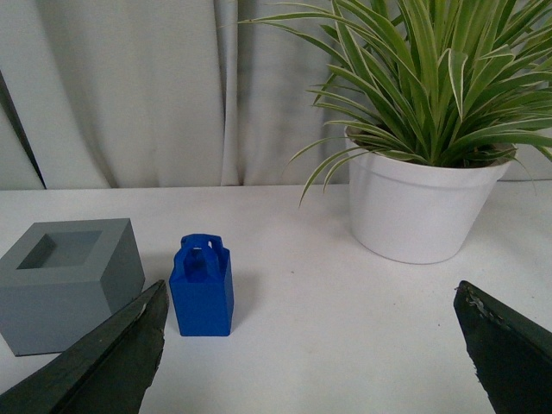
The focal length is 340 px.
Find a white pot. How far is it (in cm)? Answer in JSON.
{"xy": [423, 207], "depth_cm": 36.0}
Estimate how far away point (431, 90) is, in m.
0.330
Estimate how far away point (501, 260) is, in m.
0.421
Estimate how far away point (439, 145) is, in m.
0.372
